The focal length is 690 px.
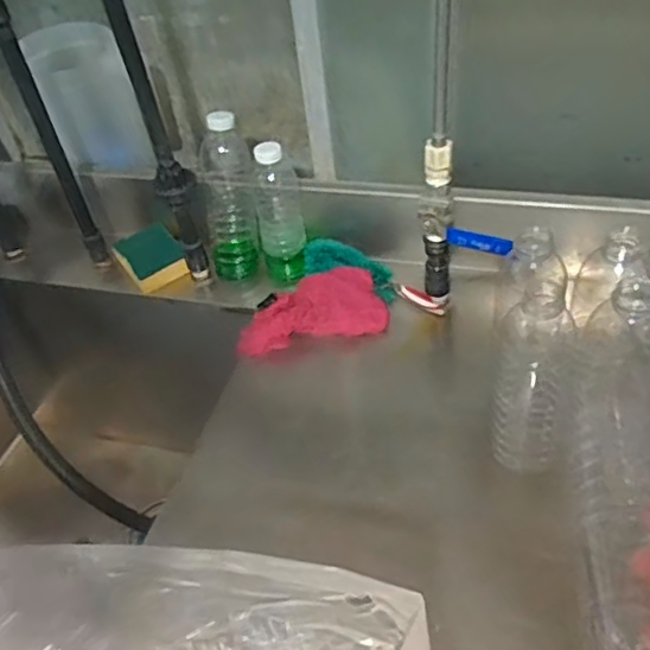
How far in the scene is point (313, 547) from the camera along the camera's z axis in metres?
0.610

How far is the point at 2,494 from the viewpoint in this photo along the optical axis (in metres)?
1.107

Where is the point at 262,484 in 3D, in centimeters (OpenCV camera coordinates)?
(-5.9, 15.1, 65.5)

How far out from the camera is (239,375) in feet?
2.484

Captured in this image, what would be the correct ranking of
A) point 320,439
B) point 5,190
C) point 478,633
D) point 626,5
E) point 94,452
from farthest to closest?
1. point 94,452
2. point 5,190
3. point 626,5
4. point 320,439
5. point 478,633

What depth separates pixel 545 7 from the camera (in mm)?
885

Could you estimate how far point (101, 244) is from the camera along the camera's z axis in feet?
3.020

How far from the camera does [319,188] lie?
0.836 m

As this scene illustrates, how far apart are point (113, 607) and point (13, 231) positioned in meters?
0.730

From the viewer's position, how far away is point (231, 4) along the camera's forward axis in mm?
859

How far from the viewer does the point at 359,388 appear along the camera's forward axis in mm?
725

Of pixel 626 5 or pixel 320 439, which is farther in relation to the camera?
pixel 626 5

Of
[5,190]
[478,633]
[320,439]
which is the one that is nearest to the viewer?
[478,633]

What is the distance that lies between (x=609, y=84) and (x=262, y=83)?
0.460 metres

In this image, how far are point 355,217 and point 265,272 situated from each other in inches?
5.37

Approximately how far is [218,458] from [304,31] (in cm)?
50.1

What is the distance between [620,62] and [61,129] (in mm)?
734

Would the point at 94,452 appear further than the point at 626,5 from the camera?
Yes

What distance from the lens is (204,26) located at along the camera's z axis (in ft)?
2.962

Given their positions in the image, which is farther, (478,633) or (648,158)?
(648,158)

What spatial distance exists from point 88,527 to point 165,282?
503 millimetres

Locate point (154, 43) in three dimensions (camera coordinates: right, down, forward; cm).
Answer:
(-23.0, -38.1, 93.2)

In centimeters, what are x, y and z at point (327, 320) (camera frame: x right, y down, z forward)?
(0.3, -0.5, 77.9)
